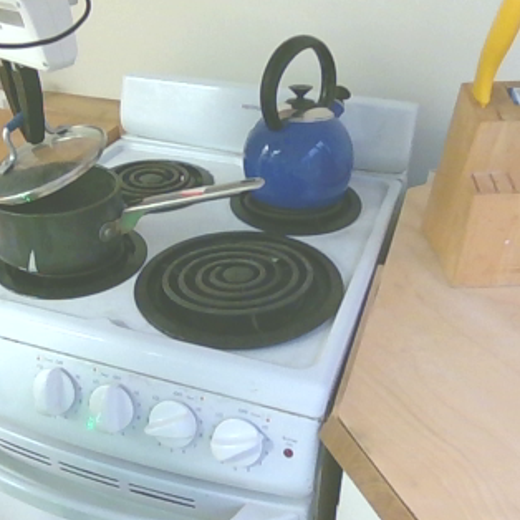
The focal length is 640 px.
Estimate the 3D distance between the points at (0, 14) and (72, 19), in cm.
8.1
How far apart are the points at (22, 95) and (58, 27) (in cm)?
11.1
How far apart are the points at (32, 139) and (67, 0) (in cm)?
17.2
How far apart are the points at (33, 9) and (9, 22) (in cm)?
5.6
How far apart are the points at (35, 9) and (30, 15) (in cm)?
0.8
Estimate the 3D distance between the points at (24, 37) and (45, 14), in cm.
4.0
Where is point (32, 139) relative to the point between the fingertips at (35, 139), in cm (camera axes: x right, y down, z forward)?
0.1, 0.3, -1.4
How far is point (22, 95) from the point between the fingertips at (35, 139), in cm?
6.1
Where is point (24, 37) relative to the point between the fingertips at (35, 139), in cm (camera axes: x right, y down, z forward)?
2.5, -7.3, -11.8
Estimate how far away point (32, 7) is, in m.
0.58
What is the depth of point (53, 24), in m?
0.59
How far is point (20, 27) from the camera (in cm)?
60.9
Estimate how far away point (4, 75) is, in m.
0.69
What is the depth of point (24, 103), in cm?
68.7
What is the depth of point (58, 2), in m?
0.59
